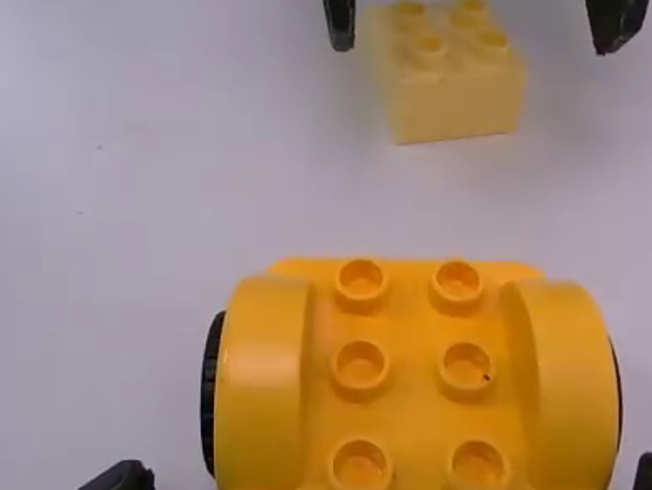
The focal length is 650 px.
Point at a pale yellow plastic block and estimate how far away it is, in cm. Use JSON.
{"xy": [445, 98], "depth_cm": 16.2}
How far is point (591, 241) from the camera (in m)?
0.15
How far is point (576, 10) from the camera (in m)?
0.22
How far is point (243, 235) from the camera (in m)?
0.15
